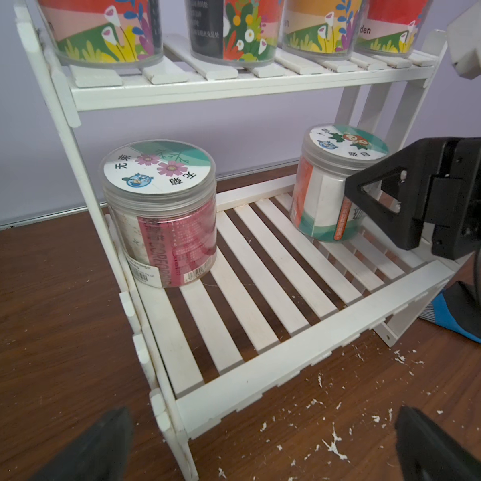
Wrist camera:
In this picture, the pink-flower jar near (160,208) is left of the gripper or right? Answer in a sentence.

For the pink-flower jar near (160,208), it's left.

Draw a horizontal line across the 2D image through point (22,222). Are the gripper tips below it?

Yes.

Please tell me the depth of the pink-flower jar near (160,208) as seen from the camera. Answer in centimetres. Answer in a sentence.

It's 18.1 cm away.

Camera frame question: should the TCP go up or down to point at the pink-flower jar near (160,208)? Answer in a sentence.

Camera frame says up.

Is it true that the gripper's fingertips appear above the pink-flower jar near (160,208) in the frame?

No.

